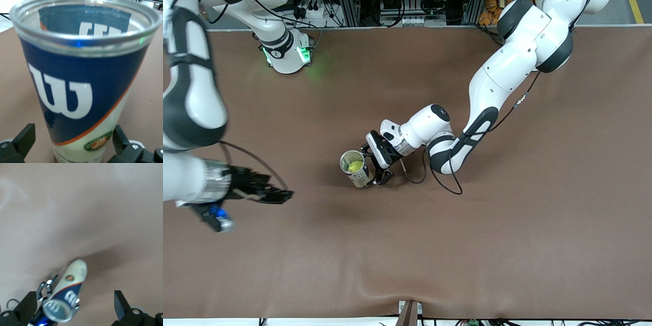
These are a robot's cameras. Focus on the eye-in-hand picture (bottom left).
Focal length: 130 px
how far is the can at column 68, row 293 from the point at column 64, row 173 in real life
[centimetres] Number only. 33.6
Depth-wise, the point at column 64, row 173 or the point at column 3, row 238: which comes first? point at column 64, row 173
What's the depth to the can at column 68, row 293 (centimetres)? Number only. 34.7
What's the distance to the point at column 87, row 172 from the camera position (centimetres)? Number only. 36.3
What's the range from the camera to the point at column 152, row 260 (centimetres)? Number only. 43.2
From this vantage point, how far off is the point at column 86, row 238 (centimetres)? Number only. 45.1
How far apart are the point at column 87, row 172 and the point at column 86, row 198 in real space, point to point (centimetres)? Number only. 6.8
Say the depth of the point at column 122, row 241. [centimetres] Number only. 42.8
